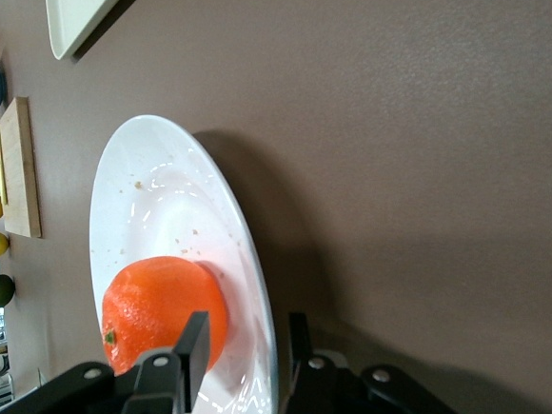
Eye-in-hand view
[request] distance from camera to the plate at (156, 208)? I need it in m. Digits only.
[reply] 0.255
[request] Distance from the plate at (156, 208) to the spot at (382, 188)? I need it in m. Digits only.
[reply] 0.169
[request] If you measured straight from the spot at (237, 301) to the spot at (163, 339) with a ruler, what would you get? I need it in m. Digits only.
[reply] 0.042
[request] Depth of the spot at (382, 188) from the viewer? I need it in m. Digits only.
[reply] 0.140
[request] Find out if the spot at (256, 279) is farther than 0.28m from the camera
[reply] no
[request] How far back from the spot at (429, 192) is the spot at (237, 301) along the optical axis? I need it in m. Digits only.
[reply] 0.073
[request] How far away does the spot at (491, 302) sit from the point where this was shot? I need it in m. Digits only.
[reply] 0.116
